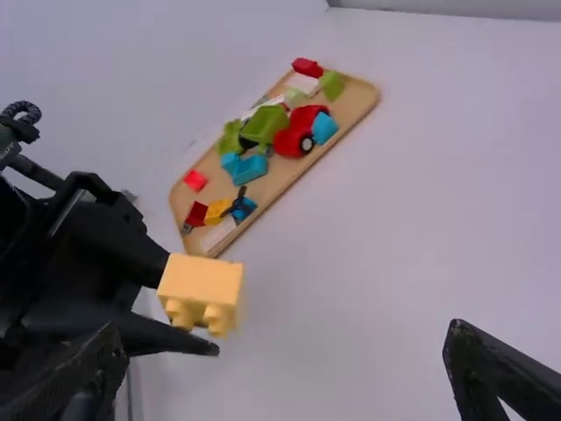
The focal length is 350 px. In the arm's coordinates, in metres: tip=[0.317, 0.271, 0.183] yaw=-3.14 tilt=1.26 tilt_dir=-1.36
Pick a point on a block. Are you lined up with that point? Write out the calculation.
Block: pixel (197, 293)
Spot straight below the gripper: below the picture
Offset right in the picture: about -0.044 m
Offset up in the picture: about 0.031 m
Picture right, in the arm's axes = (cos(yaw), sin(yaw)) = (cos(-3.14), sin(-3.14)) = (-1.000, -0.002)
Picture up, in the arm's axes = (-sin(yaw), cos(yaw)) = (0.002, -1.000)
Move = offset right * picture right + offset up * picture up = -0.044 * (-1.000, -0.002) + 0.031 * (0.002, -1.000) = (0.044, -0.031) m
New position = tip + move = (0.317, 0.271) + (0.044, -0.031) = (0.361, 0.240) m
Distance to move = sqrt(0.044^2 + (-0.031)^2) = 0.054 m
Lined up (within 0.02 m)? 0.054 >= 0.02, so no
